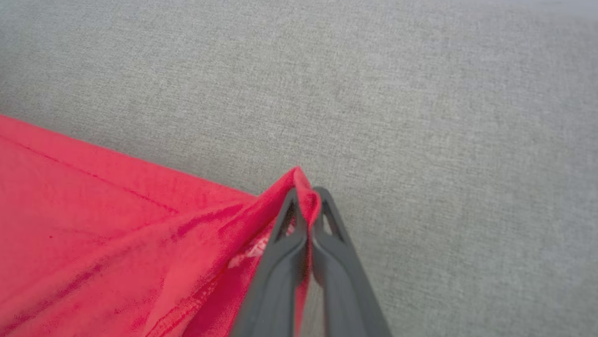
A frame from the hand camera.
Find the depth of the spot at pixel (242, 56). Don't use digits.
nine inches

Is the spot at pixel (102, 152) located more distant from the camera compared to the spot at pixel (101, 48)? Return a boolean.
false

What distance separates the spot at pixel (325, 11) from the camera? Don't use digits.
ten inches

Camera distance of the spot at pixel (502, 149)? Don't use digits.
seven inches

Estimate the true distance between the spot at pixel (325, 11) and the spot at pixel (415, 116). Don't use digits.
five inches

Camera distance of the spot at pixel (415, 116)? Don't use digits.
eight inches

